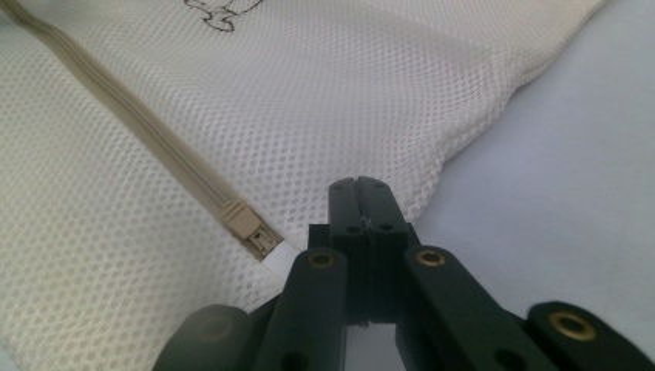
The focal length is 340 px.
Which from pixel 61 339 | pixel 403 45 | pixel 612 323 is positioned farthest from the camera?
pixel 403 45

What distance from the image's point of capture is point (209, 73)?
0.187 metres

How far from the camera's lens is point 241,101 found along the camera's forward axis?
0.565 feet

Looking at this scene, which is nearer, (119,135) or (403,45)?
(119,135)

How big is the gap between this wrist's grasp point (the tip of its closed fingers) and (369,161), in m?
0.049

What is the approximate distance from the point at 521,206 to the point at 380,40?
0.125 m

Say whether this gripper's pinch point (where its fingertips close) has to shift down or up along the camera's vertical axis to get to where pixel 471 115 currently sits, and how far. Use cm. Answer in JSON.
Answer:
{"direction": "up", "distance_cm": 4.1}

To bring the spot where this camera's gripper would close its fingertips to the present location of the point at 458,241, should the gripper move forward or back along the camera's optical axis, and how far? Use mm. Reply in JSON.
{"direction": "forward", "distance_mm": 28}

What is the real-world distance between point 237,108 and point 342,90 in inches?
2.31

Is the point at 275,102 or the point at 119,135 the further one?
the point at 275,102

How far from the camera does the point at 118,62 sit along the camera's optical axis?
0.577 ft

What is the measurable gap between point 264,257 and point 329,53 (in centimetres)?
15.0

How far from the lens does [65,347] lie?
0.089 meters

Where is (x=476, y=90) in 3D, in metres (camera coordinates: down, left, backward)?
(-0.050, -0.079, -0.176)

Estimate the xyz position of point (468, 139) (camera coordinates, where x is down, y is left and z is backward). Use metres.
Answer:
(-0.022, -0.070, -0.166)

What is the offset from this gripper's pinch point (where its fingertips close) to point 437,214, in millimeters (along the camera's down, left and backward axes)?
(6, -40, -36)

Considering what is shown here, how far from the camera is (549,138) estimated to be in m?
0.175

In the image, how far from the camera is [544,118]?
183mm

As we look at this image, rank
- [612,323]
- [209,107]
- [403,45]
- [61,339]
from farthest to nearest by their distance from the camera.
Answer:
[403,45], [209,107], [612,323], [61,339]

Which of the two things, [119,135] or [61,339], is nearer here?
[61,339]

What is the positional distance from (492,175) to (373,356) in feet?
0.331

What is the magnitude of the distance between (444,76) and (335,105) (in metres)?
0.064

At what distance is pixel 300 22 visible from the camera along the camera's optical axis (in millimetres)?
223

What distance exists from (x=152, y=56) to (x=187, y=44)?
25 millimetres

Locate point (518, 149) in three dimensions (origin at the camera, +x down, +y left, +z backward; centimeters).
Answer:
(-1.8, -9.8, -17.0)

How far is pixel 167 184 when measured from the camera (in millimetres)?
123

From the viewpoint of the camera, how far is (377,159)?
15.8cm
